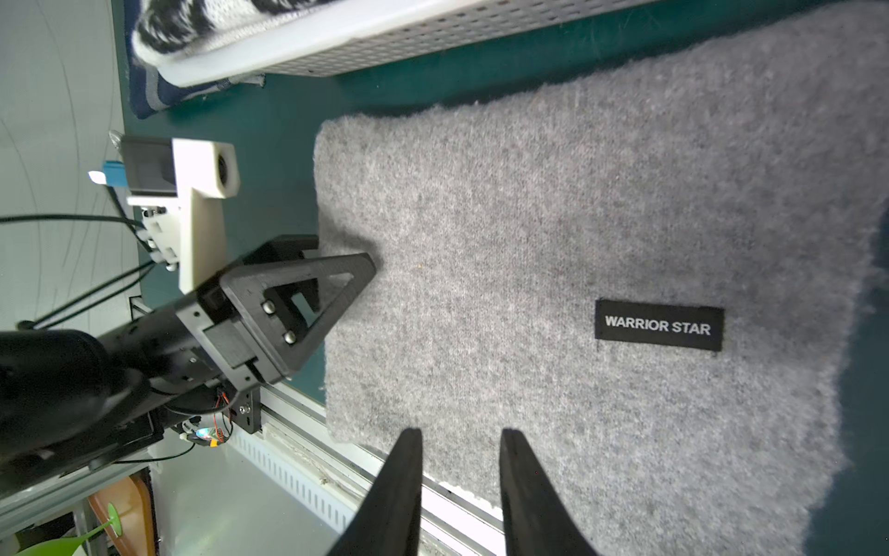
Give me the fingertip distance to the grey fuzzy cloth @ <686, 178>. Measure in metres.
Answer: 0.151
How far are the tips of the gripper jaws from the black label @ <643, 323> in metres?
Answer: 0.116
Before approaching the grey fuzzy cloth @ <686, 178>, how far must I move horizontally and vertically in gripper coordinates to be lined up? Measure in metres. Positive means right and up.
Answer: [0.107, 0.061]
